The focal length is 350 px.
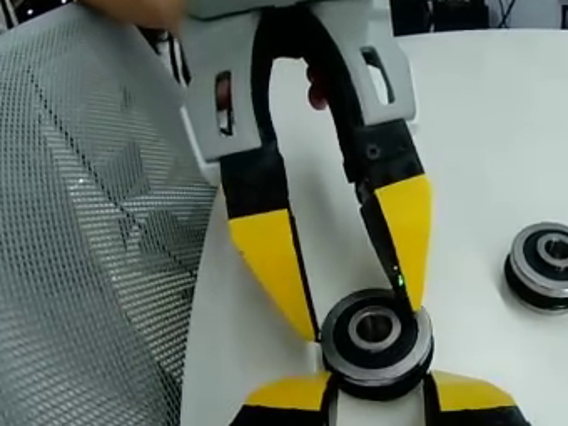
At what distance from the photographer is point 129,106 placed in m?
0.239

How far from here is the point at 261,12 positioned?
124mm

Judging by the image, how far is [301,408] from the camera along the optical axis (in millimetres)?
86

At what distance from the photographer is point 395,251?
0.115 metres

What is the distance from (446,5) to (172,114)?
8.785ft

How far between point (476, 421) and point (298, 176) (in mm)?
203

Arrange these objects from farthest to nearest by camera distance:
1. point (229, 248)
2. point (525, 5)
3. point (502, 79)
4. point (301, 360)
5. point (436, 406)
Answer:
1. point (525, 5)
2. point (502, 79)
3. point (229, 248)
4. point (301, 360)
5. point (436, 406)

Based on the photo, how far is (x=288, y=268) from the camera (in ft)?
0.374

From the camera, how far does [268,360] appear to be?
0.470ft

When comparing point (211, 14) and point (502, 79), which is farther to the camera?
point (502, 79)

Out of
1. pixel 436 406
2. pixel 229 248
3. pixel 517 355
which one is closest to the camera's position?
pixel 436 406

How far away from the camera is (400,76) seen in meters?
0.119

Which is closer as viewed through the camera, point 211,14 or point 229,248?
point 211,14

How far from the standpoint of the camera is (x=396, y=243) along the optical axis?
114 mm

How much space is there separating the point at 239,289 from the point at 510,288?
0.131m

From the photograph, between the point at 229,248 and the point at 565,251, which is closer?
the point at 565,251

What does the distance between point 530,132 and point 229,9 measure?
232mm

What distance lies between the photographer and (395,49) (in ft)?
0.393

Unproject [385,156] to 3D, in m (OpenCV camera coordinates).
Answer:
(0.034, -0.020, 0.116)

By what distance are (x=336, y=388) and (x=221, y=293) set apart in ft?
0.285

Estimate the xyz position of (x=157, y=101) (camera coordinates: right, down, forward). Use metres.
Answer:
(-0.108, -0.090, 0.271)

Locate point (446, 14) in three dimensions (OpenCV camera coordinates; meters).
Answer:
(1.125, -1.498, 2.112)

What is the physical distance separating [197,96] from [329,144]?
16.5 cm
